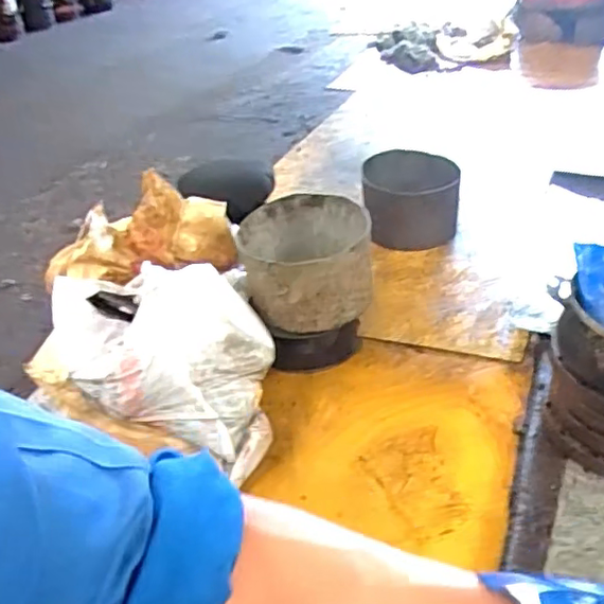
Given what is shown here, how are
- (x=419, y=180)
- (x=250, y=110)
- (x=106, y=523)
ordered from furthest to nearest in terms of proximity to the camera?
(x=250, y=110)
(x=419, y=180)
(x=106, y=523)

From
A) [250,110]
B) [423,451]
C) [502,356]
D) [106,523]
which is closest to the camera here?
[106,523]

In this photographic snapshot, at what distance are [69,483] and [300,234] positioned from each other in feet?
3.77

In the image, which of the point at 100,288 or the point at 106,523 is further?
the point at 100,288

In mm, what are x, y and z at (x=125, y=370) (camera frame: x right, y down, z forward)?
(-301, 118, 1119)

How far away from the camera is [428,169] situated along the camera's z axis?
5.399 ft

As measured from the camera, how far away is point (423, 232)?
1.64 m

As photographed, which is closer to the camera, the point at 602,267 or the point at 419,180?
the point at 602,267

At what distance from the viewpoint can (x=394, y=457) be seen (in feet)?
3.85

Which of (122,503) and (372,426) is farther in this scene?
(372,426)

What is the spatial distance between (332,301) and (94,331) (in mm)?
440

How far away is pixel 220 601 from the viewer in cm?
32.9

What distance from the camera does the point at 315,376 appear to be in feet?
4.43

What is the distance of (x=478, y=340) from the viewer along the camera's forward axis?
1.38 metres

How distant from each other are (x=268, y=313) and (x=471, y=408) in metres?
0.44

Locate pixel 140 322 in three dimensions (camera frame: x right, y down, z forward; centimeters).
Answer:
(-28.8, 3.8, 117.1)

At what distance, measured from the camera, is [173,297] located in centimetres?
119.5

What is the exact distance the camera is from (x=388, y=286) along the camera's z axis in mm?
1573

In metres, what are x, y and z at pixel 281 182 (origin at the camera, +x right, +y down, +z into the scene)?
(-0.062, -0.367, 2.015)

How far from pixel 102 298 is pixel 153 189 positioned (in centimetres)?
24.1

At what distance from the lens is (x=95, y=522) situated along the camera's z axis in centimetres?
30.6

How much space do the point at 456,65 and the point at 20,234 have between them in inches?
68.97

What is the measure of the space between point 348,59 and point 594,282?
1.79 metres
